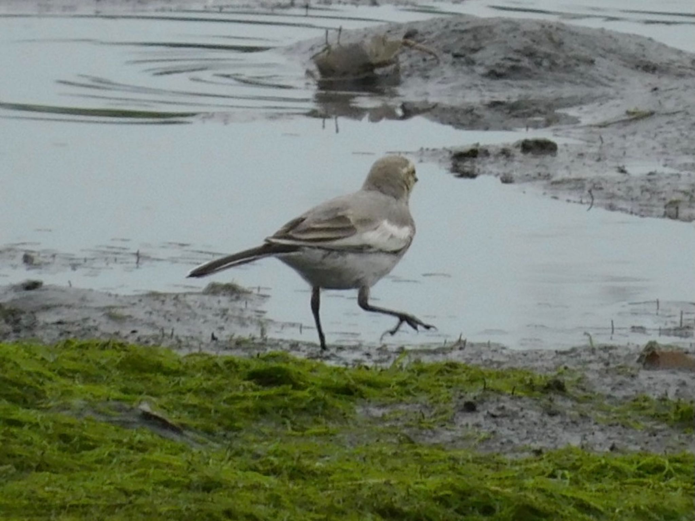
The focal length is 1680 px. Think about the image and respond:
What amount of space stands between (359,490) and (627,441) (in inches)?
65.3

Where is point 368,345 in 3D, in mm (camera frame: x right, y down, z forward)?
(106, 426, 8422)

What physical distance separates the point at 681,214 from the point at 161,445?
6.70 meters

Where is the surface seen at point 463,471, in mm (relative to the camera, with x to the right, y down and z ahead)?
(376, 682, 5430)

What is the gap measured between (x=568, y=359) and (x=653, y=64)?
32.2ft

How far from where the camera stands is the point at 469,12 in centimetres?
2144

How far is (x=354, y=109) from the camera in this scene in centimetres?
1516

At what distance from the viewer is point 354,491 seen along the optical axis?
16.4 ft

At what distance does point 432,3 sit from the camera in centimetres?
2278

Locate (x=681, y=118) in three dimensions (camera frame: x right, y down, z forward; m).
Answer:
(2.87, -1.22, 14.42)

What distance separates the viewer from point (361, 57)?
1623cm

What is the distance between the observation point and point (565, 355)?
8000 mm

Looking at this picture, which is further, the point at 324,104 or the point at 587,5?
the point at 587,5

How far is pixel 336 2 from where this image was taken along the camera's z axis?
74.5 feet

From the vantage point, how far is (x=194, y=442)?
5.71 m

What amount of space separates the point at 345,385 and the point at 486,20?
36.1 ft

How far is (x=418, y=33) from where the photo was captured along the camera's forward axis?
57.0 ft

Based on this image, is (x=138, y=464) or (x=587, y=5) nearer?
(x=138, y=464)

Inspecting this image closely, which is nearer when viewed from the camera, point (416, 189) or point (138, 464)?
point (138, 464)

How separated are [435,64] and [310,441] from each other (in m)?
11.2

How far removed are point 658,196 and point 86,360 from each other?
6.21 meters

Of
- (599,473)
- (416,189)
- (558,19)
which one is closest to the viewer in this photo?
(599,473)

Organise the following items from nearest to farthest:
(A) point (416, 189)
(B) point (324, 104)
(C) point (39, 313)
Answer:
1. (C) point (39, 313)
2. (A) point (416, 189)
3. (B) point (324, 104)
